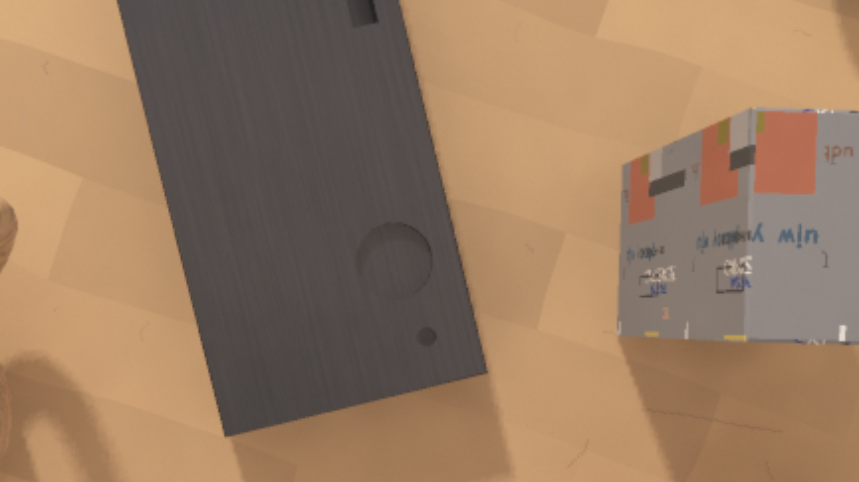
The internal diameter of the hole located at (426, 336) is 0.005 metres.
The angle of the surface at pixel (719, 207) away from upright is 0°.
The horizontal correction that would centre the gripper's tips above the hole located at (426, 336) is 0.056 metres.
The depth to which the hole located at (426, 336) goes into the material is 0.003 metres.
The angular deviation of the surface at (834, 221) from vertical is 90°.
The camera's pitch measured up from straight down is 7°.
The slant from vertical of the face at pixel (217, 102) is 90°.
